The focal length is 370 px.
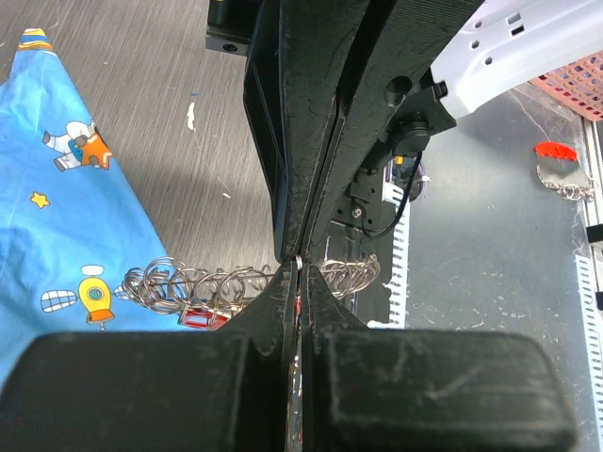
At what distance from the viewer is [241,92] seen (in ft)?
1.358

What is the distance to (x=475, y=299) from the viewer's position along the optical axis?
0.474 meters

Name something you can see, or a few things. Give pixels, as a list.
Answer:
- small chain [572, 191]
- keyring [184, 282]

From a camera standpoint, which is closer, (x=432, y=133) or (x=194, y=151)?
(x=432, y=133)

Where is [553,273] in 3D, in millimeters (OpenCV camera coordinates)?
(384, 70, 558)

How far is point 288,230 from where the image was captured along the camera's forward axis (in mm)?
138

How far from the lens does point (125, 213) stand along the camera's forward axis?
1.041 ft

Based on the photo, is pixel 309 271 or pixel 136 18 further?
pixel 136 18

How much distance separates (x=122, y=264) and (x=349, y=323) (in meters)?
0.275

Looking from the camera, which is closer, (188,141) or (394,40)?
(394,40)

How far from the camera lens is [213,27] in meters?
0.142

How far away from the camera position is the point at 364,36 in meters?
0.095

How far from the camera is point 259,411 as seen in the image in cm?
5.0

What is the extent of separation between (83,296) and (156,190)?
0.369 ft

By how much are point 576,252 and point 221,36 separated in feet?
2.203

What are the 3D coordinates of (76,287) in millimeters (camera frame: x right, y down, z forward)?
(-173, 46, 282)

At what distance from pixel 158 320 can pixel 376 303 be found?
228mm

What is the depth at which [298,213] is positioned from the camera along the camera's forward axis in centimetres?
13.4
